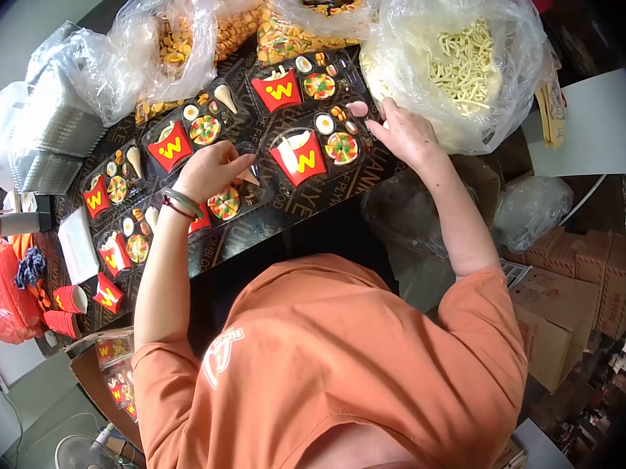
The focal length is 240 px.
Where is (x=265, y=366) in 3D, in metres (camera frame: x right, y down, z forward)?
(-0.044, 0.129, 0.205)

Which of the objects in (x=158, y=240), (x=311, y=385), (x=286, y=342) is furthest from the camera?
(x=158, y=240)

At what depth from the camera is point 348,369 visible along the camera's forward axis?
0.186 m

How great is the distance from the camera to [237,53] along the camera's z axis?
0.371 metres

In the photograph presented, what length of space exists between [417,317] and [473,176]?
0.755 m

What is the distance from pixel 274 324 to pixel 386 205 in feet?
2.134

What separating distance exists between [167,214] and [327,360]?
239mm

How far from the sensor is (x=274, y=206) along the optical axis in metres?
0.400

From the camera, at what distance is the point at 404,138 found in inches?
11.65

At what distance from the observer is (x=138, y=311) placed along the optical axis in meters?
0.244

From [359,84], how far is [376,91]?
0.040 m

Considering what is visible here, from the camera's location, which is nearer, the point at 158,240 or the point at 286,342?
the point at 286,342

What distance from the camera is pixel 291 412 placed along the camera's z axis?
0.157 metres

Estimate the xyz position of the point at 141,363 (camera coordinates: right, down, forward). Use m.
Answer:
(-0.218, 0.166, 0.216)

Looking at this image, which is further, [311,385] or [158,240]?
[158,240]

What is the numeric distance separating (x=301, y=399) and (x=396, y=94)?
1.426 feet

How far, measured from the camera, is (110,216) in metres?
0.375

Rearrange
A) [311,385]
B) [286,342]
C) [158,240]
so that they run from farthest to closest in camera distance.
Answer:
[158,240]
[286,342]
[311,385]

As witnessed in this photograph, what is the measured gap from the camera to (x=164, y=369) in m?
0.205

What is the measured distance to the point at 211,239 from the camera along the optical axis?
1.303 ft

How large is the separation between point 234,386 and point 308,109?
0.420 metres

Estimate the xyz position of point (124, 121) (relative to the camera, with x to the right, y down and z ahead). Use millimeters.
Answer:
(-412, -257, 363)
